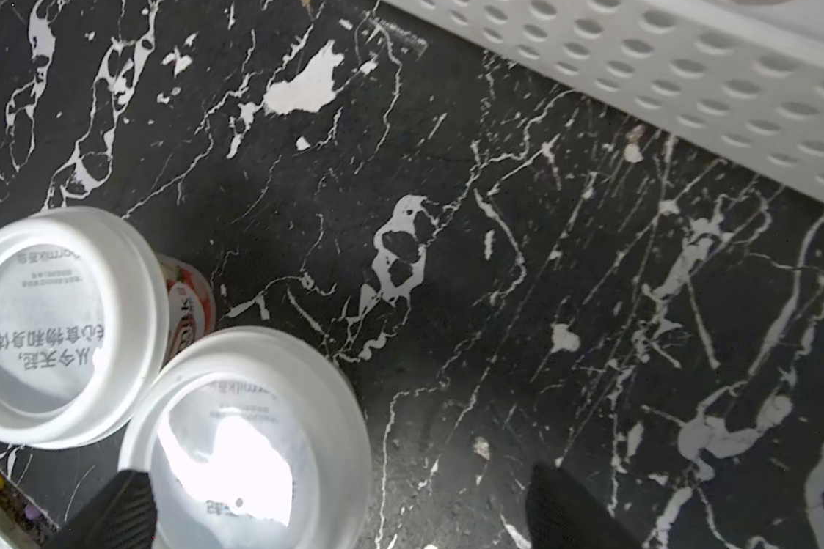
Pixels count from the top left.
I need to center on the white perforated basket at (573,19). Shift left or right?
right
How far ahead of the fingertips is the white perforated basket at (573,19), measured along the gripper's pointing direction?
approx. 3.9 inches
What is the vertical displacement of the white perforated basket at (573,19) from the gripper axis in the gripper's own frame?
up 2.8 inches
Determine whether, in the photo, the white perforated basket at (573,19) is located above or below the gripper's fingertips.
above
